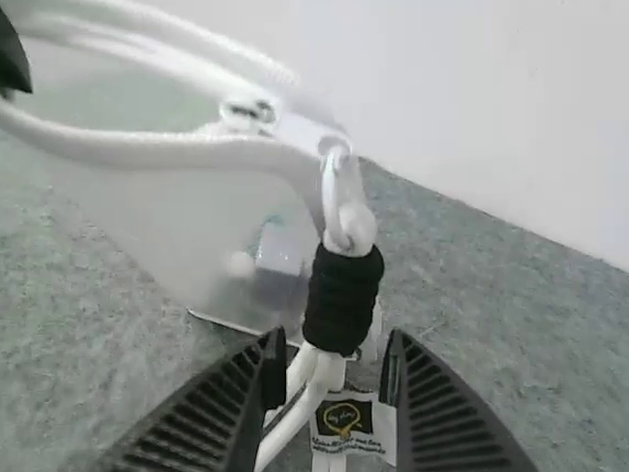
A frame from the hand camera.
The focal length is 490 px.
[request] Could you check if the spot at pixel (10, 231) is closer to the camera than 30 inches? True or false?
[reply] true
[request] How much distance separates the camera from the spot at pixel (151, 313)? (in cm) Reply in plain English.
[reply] From the viewpoint of this photo, the spot at pixel (151, 313) is 30 centimeters away.
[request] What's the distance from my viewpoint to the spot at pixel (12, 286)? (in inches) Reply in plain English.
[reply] From the viewpoint of this photo, the spot at pixel (12, 286) is 12 inches away.
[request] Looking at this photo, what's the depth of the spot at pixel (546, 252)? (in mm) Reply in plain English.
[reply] The estimated depth of the spot at pixel (546, 252) from the camera is 385 millimeters.
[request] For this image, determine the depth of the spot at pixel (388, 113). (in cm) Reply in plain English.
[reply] From the viewpoint of this photo, the spot at pixel (388, 113) is 47 centimeters away.
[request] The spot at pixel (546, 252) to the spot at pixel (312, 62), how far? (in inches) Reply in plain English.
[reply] The spot at pixel (312, 62) lies at a distance from the spot at pixel (546, 252) of about 11 inches.
